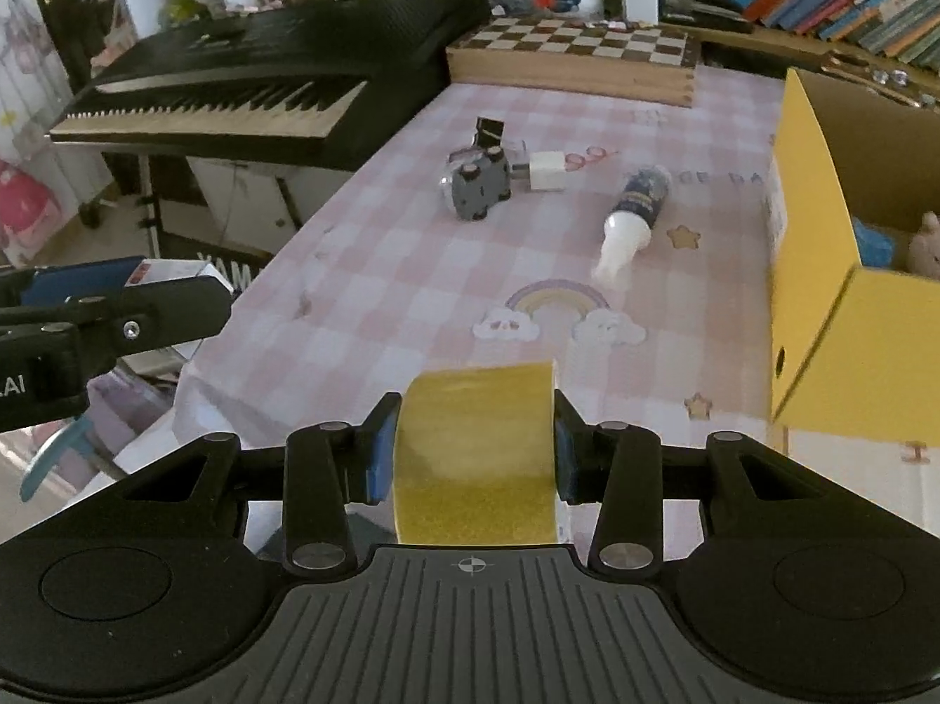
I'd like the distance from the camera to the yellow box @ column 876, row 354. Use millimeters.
183 millimeters
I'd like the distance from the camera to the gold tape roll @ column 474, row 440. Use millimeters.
110 millimeters
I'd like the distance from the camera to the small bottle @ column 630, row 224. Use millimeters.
332 millimeters
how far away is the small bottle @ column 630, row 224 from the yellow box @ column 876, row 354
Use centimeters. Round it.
18 centimeters
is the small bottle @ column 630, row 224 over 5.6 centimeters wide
no
